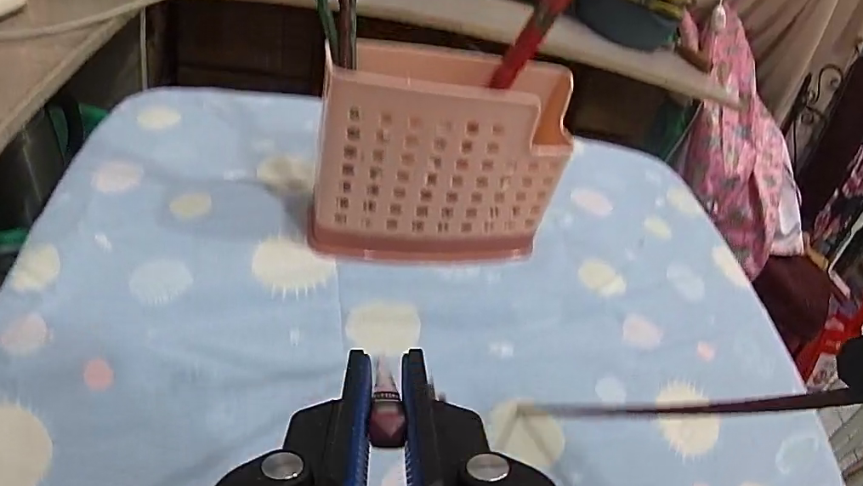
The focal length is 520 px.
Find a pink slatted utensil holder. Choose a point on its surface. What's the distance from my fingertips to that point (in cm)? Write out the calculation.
Where the fingertips would meet: pixel (384, 364), depth ≈ 13.1 cm
Pink slatted utensil holder: pixel (434, 165), depth ≈ 35.1 cm
Ahead = object depth - fingertip depth = 35.1 - 13.1 = 22.0 cm
Right of the fingertips ≈ 3.3 cm
Down from the fingertips ≈ -7.7 cm
Distance = √(ahead² + right² + down²) = √(22.0² + 3.3² + (-7.7)²) = 23.5 cm
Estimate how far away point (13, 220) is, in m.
0.57
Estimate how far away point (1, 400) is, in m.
0.24
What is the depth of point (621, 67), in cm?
82.1
